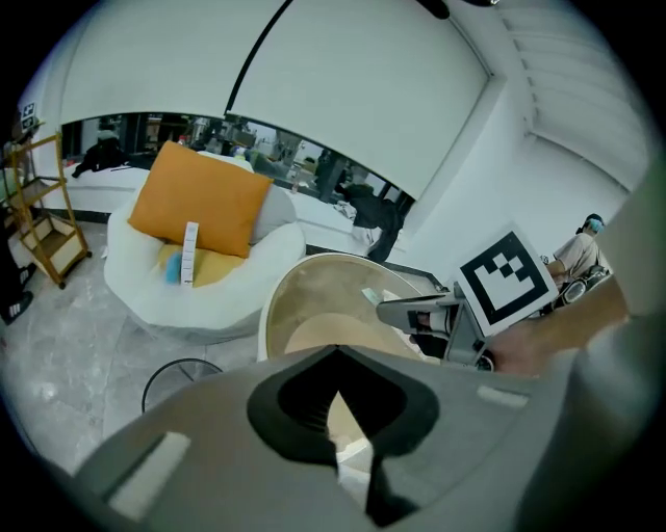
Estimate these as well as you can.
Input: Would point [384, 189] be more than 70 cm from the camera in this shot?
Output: Yep
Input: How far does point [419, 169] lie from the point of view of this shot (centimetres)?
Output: Roughly 118.4 cm
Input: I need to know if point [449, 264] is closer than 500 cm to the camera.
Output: Yep
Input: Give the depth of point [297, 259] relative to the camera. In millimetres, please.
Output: Roughly 675 mm
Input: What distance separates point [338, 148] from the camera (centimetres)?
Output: Roughly 93.4 cm
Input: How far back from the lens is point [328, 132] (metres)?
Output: Roughly 0.845 m
